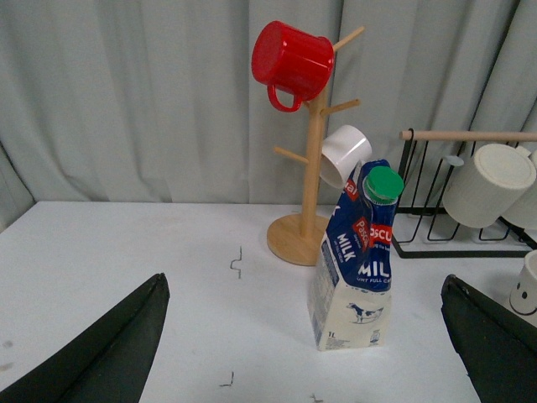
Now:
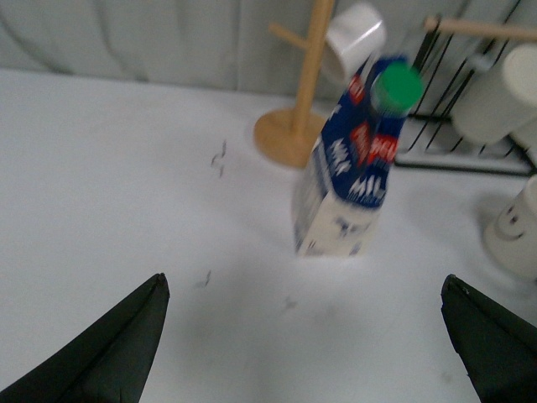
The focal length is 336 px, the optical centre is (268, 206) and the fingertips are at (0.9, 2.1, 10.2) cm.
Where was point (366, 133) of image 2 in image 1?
[365, 224]
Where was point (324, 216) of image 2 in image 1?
[338, 303]
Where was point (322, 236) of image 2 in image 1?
[340, 324]
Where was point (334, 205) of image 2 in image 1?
[346, 290]
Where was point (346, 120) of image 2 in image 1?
[348, 215]
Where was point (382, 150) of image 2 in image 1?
[380, 234]
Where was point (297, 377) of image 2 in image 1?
out of view
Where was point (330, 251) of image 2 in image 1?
[349, 341]
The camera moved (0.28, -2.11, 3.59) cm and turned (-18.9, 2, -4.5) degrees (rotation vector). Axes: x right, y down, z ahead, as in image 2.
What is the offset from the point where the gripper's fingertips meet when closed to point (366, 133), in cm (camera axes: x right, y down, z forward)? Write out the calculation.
Match in image 1: (365, 224)
Lens distortion: small
Corrected for the turn = (365, 224) rotated by (18.9, -2, 4.5) degrees = (358, 119)
Disparity in y = 119 - 133 = -14 px
Pixels from centre = 119 - 206 = -87 px
Depth = (focal length · move down - pixels from centre · move ahead) / disparity = (336 · (-2.11) - (-87) · 3.59) / (-14) = (-708.96 - (-312.33)) / (-14) = -396.63 / (-14) = 28.3 cm
Right of the camera = (x - centre x) · depth / focal length = (366 - 268) · 28.3 / 336 = 8.3 cm
Down from the camera = (y - centre y) · depth / focal length = (133 - 206) · 28.3 / 336 = -6.1 cm
Offset = (right, down, depth) - fingertips = (8.3, -6.1, 28.3) - (0.9, 2.1, 10.2) = (7.4, -8.2, 18.1) cm
Would closing now pinch that exact spot? no
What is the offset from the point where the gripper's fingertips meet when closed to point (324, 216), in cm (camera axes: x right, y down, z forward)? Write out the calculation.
Match in image 1: (338, 303)
Lens distortion: small
Corrected for the turn = (338, 303) rotated by (18.9, -2, 4.5) degrees = (320, 194)
Disparity in y = 194 - 216 = -22 px
Pixels from centre = 194 - 206 = -12 px
Depth = (focal length · move down - pixels from centre · move ahead) / disparity = (336 · (-2.11) - (-12) · 3.59) / (-22) = (-708.96 - (-43.08)) / (-22) = -665.88 / (-22) = 30.3 cm
Right of the camera = (x - centre x) · depth / focal length = (324 - 268) · 30.3 / 336 = 5.0 cm
Down from the camera = (y - centre y) · depth / focal length = (216 - 206) · 30.3 / 336 = 0.9 cm
Offset = (right, down, depth) - fingertips = (5.0, 0.9, 30.3) - (0.9, 2.1, 10.2) = (4.1, -1.2, 20.1) cm
Would closing now pinch that exact spot? no
